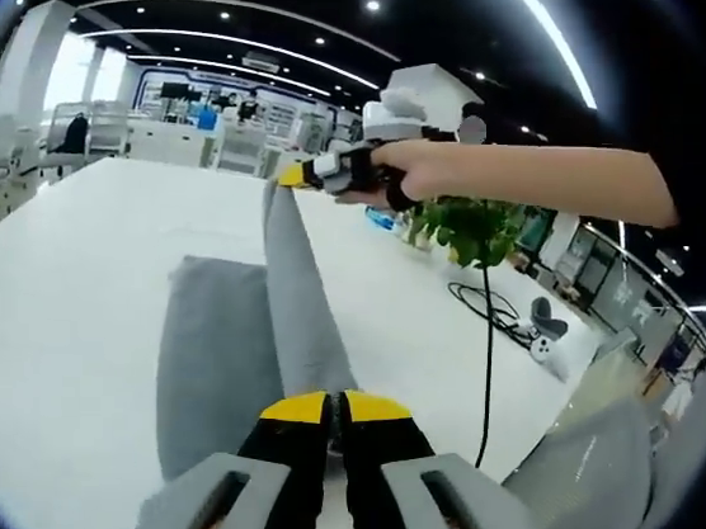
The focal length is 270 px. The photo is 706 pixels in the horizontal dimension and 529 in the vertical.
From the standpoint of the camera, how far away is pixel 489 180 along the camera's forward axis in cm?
20.6

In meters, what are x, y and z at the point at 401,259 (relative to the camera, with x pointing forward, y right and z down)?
(0.769, 0.141, -0.015)

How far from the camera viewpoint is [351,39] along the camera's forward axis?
3.200 m

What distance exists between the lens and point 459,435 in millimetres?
265

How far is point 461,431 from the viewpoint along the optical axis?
10.68 inches

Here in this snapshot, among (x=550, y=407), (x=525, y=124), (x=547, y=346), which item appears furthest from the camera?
(x=525, y=124)

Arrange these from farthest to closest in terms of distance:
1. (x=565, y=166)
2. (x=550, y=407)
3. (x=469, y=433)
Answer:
(x=550, y=407) > (x=469, y=433) > (x=565, y=166)

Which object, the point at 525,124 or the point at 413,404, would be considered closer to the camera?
the point at 413,404

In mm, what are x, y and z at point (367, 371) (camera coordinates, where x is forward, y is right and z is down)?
(323, 19, 135)

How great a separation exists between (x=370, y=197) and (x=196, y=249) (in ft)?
1.030

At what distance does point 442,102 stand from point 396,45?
1.136m

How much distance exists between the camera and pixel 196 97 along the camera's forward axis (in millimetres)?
4077

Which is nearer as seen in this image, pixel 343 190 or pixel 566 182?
pixel 566 182

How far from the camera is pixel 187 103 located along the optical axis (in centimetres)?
403.1

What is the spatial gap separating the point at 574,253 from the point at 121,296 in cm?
669.9

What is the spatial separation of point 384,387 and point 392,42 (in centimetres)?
421.7

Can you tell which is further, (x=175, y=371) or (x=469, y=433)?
(x=469, y=433)

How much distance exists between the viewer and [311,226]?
28.74 inches

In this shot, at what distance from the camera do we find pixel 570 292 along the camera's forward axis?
4392mm

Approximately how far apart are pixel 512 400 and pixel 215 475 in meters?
0.476

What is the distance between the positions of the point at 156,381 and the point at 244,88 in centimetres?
666.4

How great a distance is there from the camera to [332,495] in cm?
16.2

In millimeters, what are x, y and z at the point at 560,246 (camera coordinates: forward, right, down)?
(4422, 4392, -401)
